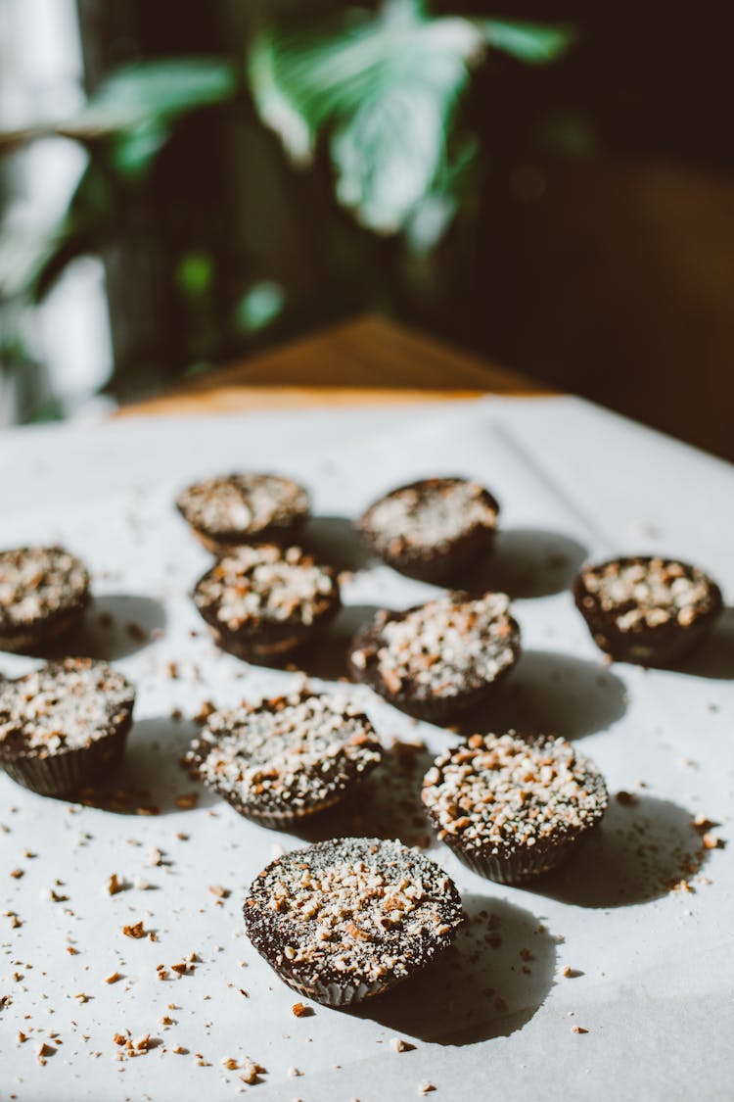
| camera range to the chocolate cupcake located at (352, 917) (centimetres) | 38 |
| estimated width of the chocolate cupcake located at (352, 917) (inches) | 2 |
